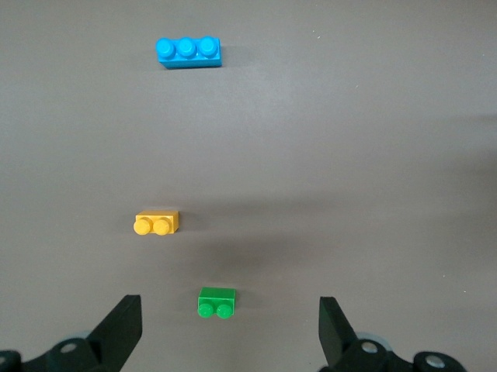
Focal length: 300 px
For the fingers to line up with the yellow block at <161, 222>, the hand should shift 0.133 m left.
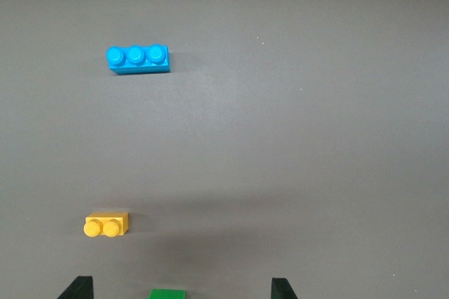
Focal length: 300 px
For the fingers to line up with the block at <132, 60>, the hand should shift 0.098 m left.
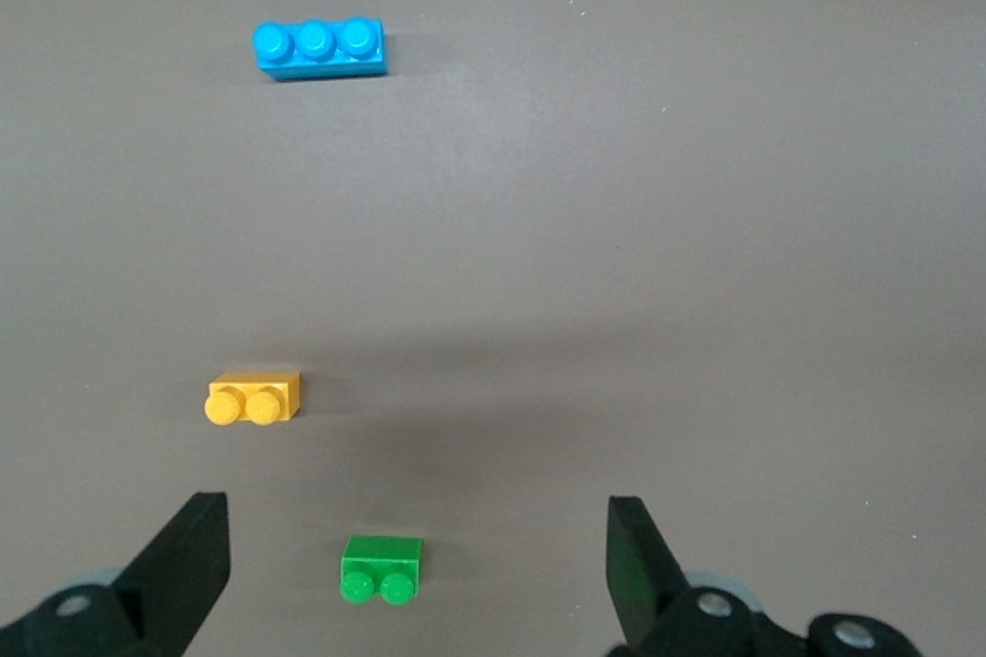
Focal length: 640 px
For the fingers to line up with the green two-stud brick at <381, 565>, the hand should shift 0.055 m left.
